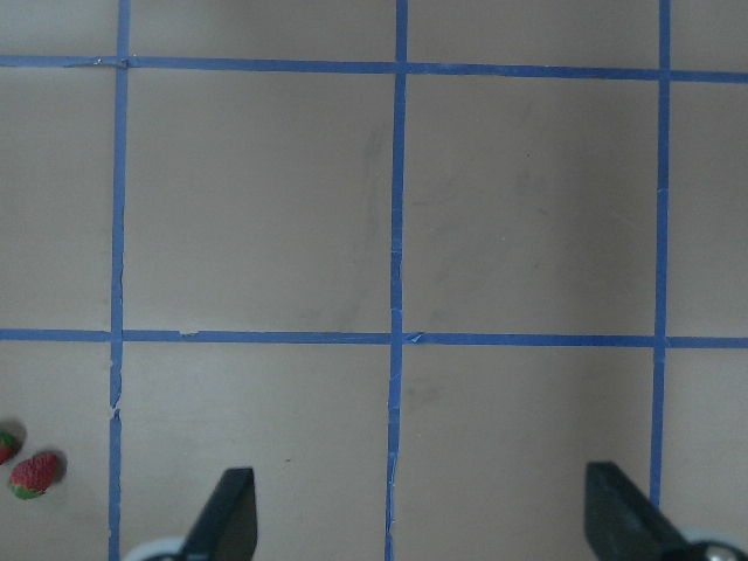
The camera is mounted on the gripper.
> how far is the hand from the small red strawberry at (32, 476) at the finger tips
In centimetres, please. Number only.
42.6
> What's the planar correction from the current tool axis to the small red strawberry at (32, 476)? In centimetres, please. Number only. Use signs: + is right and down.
(-30.0, 13.2)
